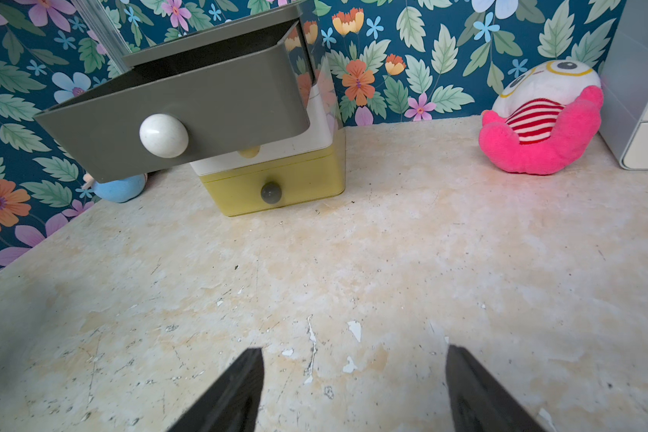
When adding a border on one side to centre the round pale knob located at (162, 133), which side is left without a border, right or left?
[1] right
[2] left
1
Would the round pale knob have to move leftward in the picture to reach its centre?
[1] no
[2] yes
1
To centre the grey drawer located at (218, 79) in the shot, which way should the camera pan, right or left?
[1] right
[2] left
2
